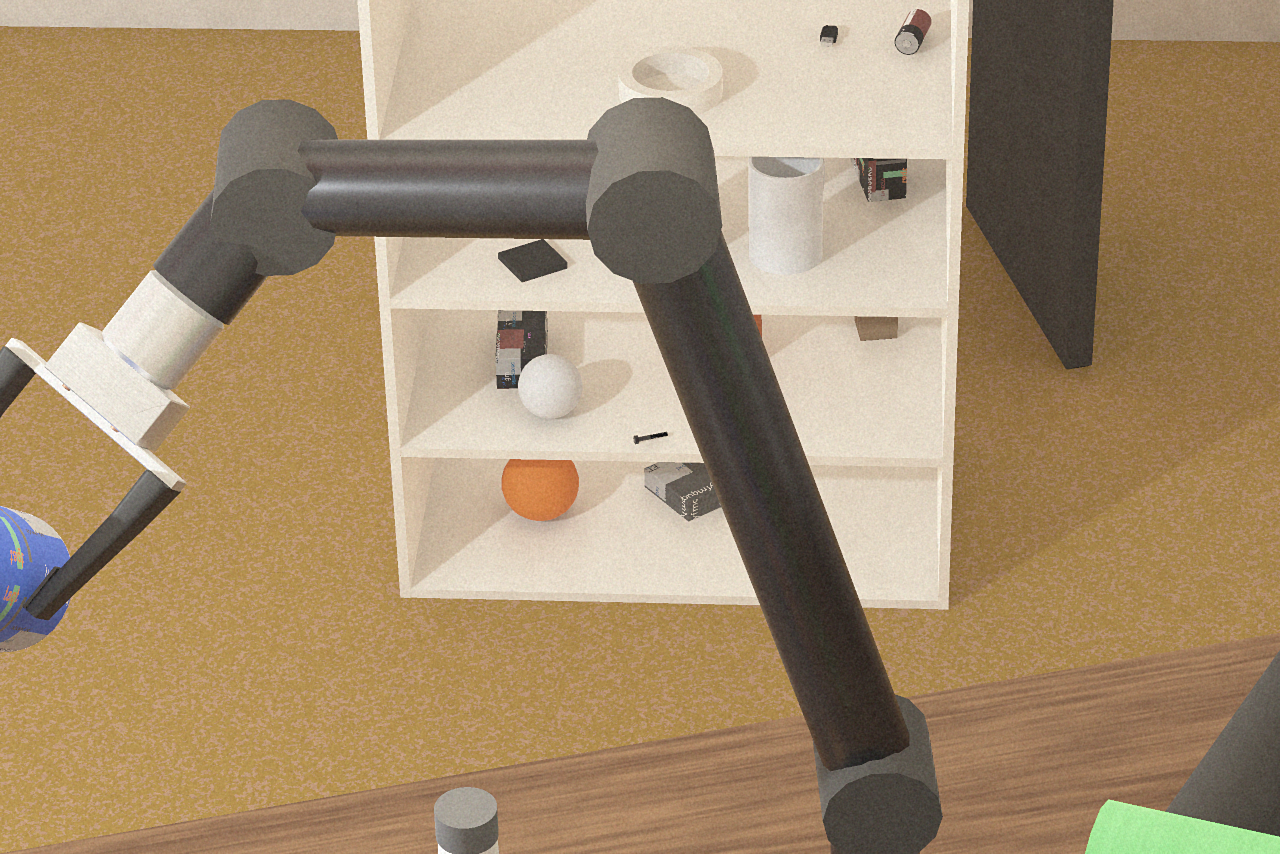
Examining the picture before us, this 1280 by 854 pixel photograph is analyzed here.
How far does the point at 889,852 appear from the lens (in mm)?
1977

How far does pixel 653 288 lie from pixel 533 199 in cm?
7.2

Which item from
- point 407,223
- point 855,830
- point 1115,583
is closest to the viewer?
point 407,223

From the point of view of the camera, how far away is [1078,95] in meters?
4.045

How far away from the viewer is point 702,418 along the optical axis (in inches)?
72.05

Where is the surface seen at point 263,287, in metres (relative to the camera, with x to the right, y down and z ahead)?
(-0.449, -0.166, 4.426)

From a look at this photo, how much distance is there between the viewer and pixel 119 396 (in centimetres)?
186.5

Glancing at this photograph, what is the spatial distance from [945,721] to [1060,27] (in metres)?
1.919

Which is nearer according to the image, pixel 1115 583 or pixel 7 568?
pixel 7 568

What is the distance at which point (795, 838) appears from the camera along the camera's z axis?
86.17 inches

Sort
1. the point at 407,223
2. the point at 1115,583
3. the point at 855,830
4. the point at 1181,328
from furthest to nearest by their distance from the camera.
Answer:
the point at 1181,328 → the point at 1115,583 → the point at 855,830 → the point at 407,223

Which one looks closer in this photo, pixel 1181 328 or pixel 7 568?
pixel 7 568

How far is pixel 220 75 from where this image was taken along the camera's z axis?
190.98 inches

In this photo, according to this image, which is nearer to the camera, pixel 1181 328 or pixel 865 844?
pixel 865 844

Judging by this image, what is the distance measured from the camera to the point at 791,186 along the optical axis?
3670mm

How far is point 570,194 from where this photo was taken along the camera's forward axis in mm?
1770

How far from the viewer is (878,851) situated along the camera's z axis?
197.6cm

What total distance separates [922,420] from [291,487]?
72.6 centimetres

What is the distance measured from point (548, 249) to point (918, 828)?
185.3 centimetres

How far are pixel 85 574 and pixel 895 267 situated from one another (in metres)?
1.956

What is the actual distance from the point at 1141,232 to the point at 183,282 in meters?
2.766

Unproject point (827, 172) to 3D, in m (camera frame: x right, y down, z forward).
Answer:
(0.197, -0.267, 3.891)

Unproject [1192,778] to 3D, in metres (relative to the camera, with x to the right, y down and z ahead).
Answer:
(0.227, 0.144, 1.522)
